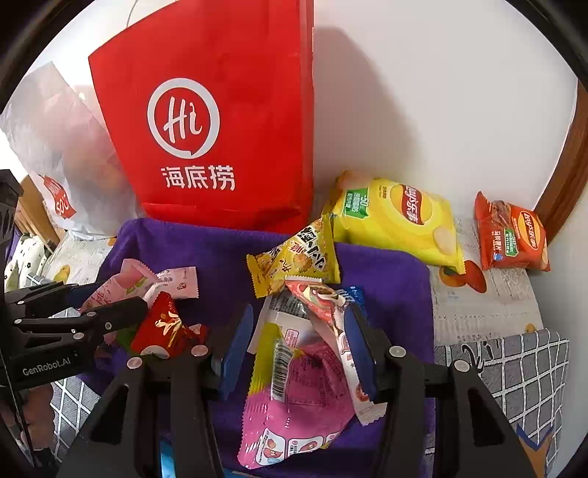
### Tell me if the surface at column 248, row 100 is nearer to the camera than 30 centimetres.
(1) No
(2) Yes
(2)

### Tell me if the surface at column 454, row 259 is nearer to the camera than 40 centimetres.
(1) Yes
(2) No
(1)

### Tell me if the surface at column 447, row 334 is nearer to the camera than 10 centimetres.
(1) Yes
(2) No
(2)

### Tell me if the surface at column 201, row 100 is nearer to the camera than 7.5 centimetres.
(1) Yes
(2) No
(2)

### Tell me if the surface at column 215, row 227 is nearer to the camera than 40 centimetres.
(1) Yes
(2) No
(1)

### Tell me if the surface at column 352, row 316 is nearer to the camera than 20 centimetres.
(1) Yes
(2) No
(1)

